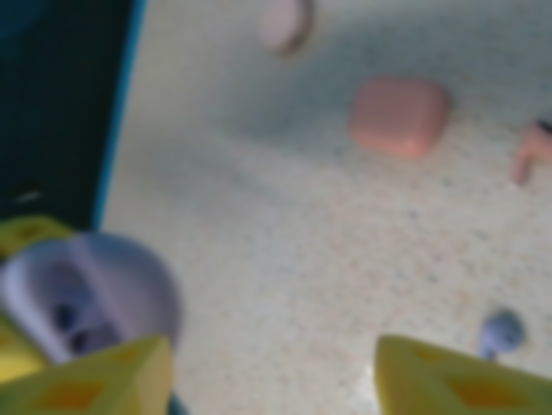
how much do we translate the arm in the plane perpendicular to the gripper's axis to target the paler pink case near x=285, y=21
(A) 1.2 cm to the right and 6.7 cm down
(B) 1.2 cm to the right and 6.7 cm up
(B)
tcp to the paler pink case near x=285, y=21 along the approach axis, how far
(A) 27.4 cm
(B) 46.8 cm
(A)
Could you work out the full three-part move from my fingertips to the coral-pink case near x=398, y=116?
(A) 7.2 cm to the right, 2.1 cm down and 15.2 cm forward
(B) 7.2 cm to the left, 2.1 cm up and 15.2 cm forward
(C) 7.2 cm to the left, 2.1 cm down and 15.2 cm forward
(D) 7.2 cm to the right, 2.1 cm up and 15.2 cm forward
(D)
